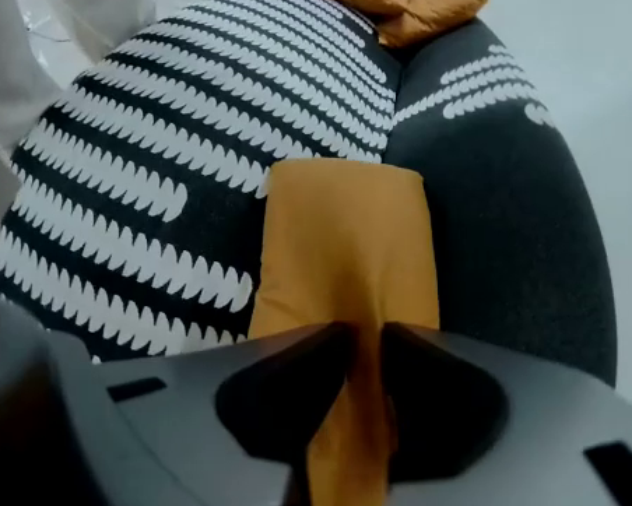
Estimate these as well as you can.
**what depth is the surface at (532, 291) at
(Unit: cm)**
12.3 centimeters

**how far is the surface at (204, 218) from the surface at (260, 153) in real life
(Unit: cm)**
11.2 centimeters

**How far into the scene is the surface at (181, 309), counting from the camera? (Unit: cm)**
20.2 centimeters

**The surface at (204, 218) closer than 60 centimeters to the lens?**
yep

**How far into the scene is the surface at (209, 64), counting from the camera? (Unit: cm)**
23.7 centimeters

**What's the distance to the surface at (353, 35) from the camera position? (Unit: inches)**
15.2 inches

